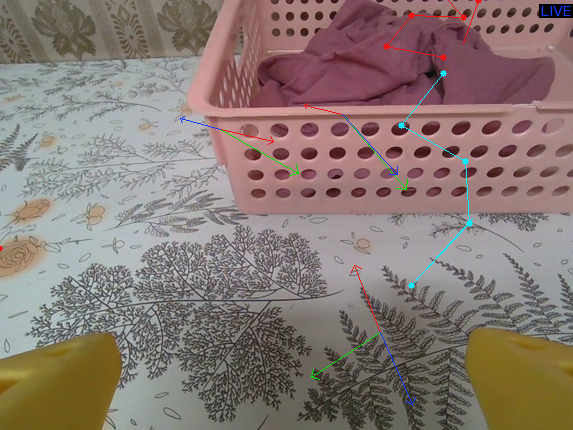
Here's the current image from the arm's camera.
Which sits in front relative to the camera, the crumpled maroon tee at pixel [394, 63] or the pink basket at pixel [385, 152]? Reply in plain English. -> Looks like the pink basket.
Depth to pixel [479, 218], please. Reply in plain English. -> Roughly 0.219 meters.
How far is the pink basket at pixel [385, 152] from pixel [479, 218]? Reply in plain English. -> Around 0.088 meters, point to point.
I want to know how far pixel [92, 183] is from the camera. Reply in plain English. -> I'd say 0.250 meters.
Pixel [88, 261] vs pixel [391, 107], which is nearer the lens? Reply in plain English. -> That would be pixel [391, 107].
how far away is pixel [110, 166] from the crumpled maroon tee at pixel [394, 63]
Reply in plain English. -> 0.216 meters
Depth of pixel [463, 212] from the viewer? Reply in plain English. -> It's about 0.222 meters away.
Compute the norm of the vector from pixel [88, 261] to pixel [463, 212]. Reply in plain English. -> 0.232 meters
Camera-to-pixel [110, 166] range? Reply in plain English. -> Its depth is about 0.262 meters.
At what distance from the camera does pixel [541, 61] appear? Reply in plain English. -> Looks like 0.252 meters.
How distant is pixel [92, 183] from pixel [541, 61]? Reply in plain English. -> Looks like 0.338 meters.
